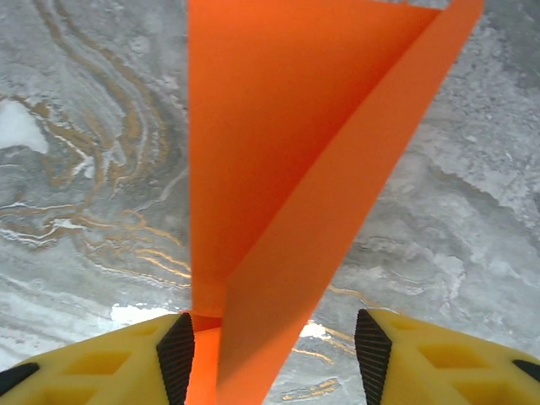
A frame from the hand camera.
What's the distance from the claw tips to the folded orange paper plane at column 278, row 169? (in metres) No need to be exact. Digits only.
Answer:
0.05
